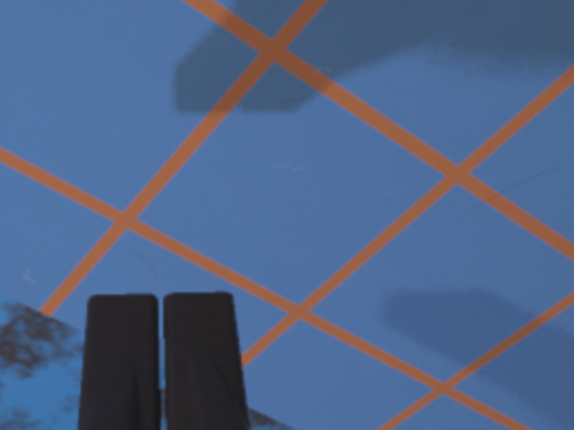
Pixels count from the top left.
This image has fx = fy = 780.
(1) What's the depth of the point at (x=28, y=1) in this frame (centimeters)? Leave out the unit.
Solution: 12.3
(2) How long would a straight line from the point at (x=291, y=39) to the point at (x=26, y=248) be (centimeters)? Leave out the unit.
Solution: 7.0
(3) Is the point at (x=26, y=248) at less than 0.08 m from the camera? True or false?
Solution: False
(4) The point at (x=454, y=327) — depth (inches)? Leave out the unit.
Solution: 7.4
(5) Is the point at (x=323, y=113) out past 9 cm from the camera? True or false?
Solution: True
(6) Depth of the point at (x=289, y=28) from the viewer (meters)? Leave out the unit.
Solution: 0.134
